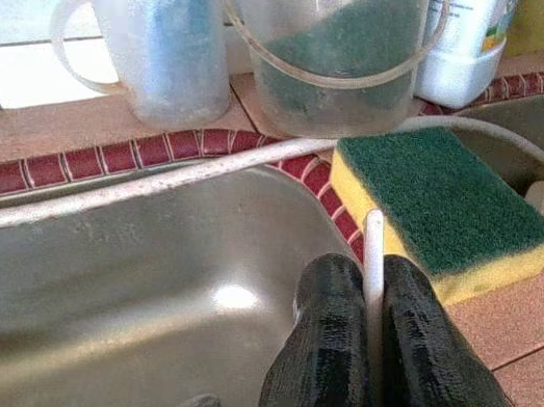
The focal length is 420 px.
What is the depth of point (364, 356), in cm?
6.5
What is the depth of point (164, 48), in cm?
22.7
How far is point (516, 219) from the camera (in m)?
0.189
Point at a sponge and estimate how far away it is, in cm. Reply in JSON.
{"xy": [458, 220], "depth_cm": 18.6}
